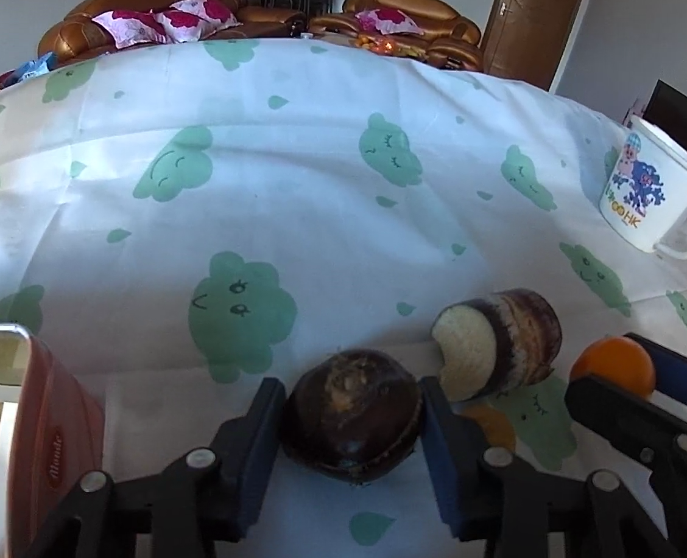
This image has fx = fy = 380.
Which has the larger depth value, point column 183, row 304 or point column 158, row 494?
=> Point column 183, row 304.
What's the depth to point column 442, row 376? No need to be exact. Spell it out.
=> Fourteen centimetres.
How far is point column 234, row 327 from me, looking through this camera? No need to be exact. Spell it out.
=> Fourteen centimetres.
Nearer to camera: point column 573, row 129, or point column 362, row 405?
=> Point column 362, row 405.
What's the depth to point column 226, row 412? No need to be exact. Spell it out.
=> Twelve centimetres.
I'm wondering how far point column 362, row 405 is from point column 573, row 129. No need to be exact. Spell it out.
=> Thirty-six centimetres.
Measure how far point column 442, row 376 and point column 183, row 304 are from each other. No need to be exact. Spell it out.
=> Eleven centimetres.
